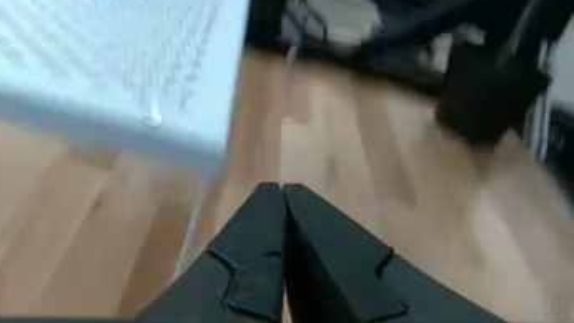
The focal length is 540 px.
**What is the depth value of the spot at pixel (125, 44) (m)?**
0.237 m.

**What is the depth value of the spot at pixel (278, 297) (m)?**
0.067 m.

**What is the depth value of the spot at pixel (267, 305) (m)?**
0.064 m.

